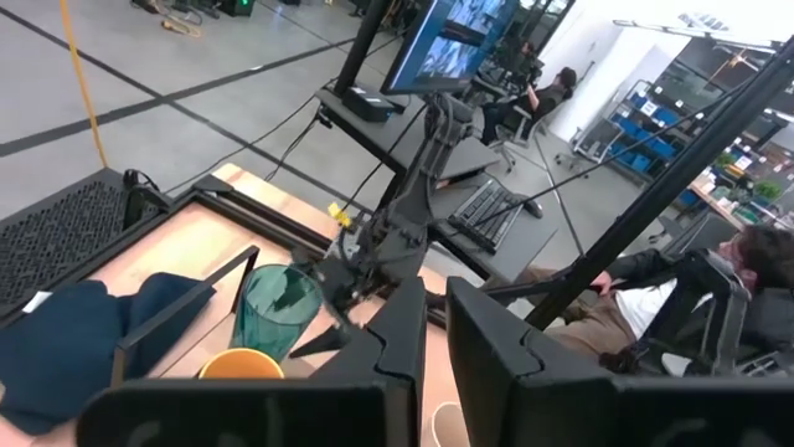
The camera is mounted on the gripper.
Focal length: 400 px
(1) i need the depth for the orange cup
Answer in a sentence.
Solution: In camera coordinates, the orange cup has a depth of 43.0 centimetres.
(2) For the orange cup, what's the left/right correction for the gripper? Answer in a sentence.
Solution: The TCP must translate sideways to align with the orange cup, by 18.2 centimetres to the left.
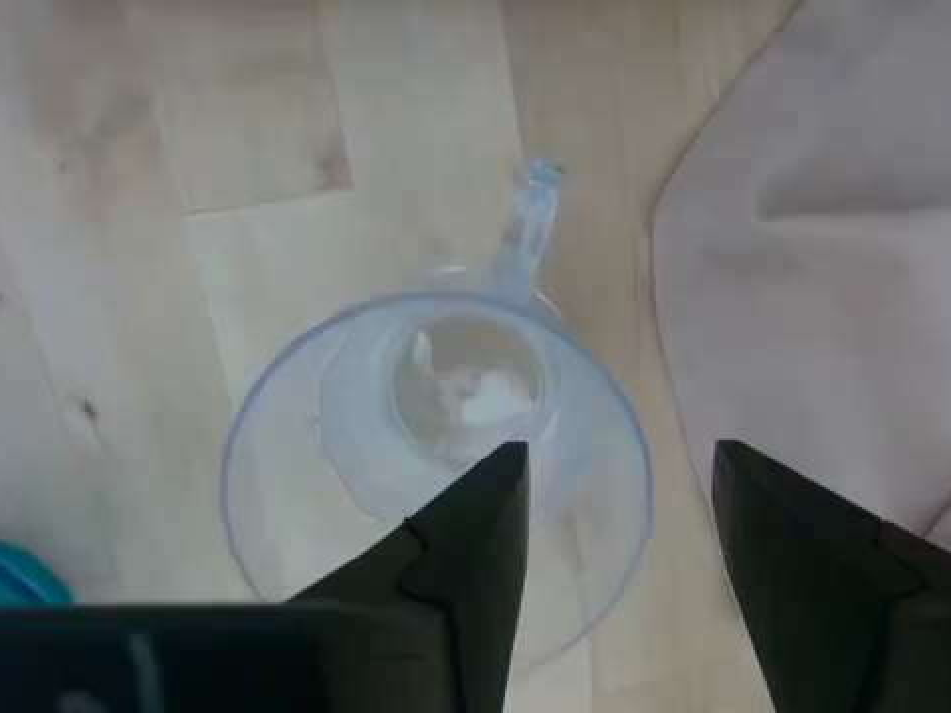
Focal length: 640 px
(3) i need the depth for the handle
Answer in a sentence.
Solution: In camera coordinates, the handle has a depth of 18.2 centimetres.
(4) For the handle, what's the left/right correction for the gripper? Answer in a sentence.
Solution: The TCP must translate sideways to align with the handle, by 2.4 centimetres to the left.
